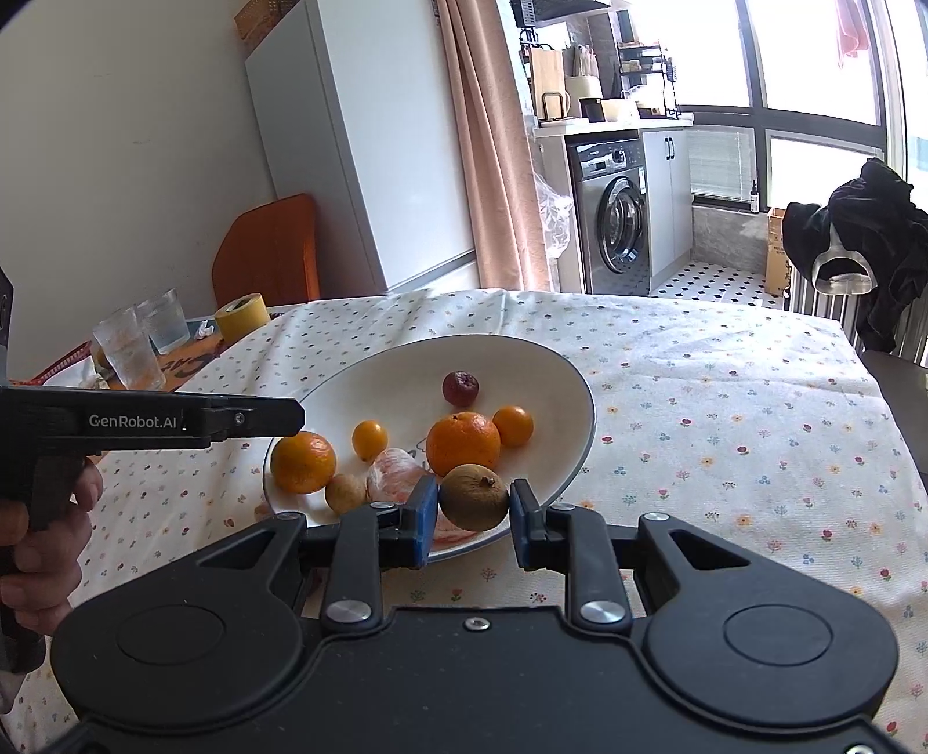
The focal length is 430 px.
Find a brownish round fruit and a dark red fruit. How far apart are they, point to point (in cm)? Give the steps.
Brownish round fruit: at (471, 493), depth ≈ 12.7 cm
Dark red fruit: at (459, 388), depth ≈ 30.2 cm
Difference across the image ≈ 3.1 cm
Depth difference = 30.2 − 12.7 = 17.5 cm
Straight-line distance = √(difference across the image² + depth difference²) = √(3.1² + 17.5²) = 17.8 cm
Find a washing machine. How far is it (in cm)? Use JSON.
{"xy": [607, 171], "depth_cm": 155.7}
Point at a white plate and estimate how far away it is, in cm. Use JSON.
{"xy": [394, 388], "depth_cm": 32.7}
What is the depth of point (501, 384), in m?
0.308
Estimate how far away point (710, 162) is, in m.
2.121
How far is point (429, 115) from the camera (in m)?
0.987
